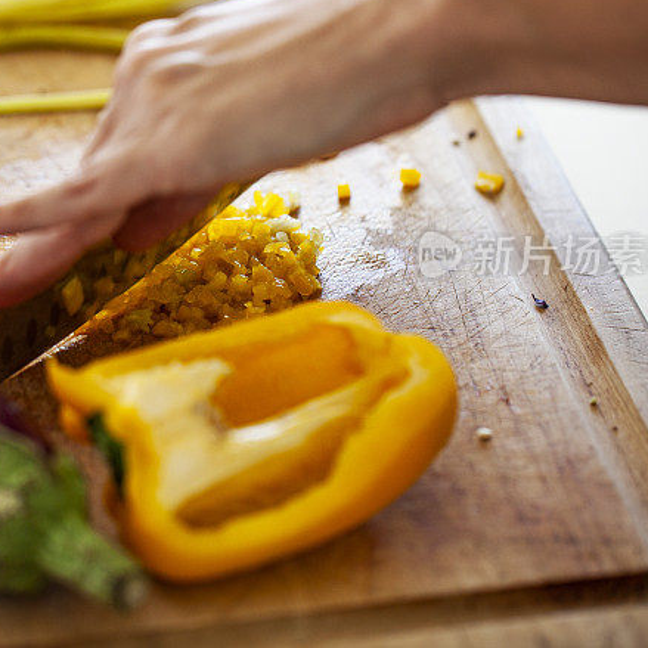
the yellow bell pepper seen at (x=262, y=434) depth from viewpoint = 45 cm.
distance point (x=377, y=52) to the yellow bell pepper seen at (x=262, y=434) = 10 cm.
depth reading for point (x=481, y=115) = 65 cm.
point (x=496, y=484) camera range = 48 cm.
